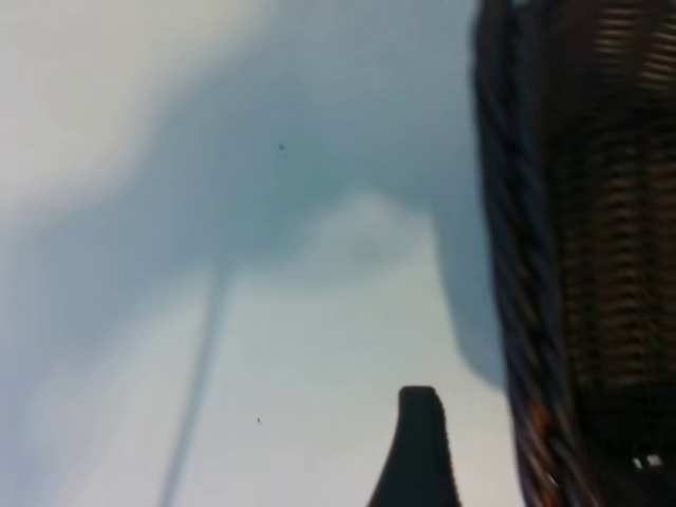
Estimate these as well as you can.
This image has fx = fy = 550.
I'd like the distance from the camera to the surface at (232, 173).
A) 20.9 cm
B) 82.5 cm
C) 41.5 cm

A)

What is the distance between the camera and the surface at (296, 55)?
A) 20.5 cm
B) 6.9 cm
C) 35.3 cm
D) 11.9 cm

A)

what depth is the surface at (369, 121) at
A) 20.3 cm
B) 13.3 cm
C) 8.8 cm
D) 5.7 cm

A)

Is the surface at (21, 168) more than 10 cm from where the picture was taken?
A) Yes
B) No

A)

How far from the camera would you say the surface at (47, 132) is?
A) 7.2 cm
B) 4.2 cm
C) 21.5 cm
D) 12.5 cm

C)

Is the surface at (270, 255) less than 40 cm away from where the picture was taken?
A) Yes
B) No

A)

Compute the depth of the surface at (67, 22) in camera coordinates.
A) 41.4 cm
B) 21.0 cm

B)

